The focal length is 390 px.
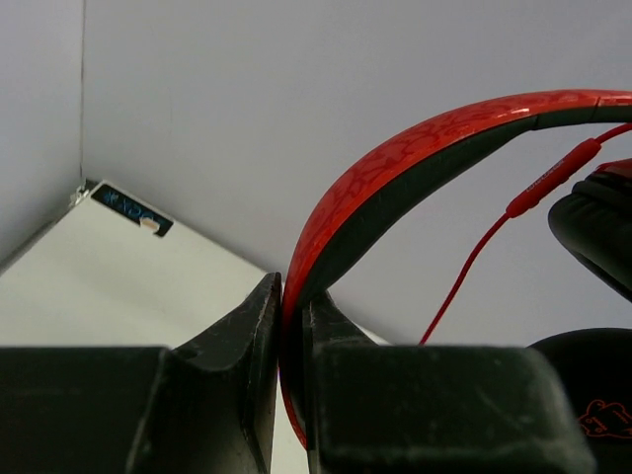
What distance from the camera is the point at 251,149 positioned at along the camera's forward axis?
1.439 feet

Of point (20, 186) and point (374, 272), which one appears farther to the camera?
point (374, 272)

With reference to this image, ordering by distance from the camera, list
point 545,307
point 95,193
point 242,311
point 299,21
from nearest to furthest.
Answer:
1. point 242,311
2. point 299,21
3. point 545,307
4. point 95,193

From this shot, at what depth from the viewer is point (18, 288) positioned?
425 millimetres

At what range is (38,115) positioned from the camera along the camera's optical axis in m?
0.38

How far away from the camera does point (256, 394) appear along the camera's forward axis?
7.1 cm

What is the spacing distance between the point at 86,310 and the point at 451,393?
49.8 cm

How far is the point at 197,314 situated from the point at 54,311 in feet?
0.52

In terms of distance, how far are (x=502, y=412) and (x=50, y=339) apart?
492mm

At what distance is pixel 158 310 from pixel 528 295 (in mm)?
456

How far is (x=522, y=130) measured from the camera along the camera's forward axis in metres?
0.10

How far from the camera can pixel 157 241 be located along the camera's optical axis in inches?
20.90

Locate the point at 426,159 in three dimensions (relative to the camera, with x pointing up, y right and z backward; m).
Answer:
(0.021, 0.030, -0.098)

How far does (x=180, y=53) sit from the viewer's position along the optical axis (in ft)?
1.24

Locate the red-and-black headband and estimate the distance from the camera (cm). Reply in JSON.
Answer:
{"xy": [425, 148], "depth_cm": 9.8}

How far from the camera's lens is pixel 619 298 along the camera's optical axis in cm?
42.8

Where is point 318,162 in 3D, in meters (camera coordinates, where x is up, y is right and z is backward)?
(0.086, 0.011, -0.425)

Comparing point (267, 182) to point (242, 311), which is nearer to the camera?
point (242, 311)
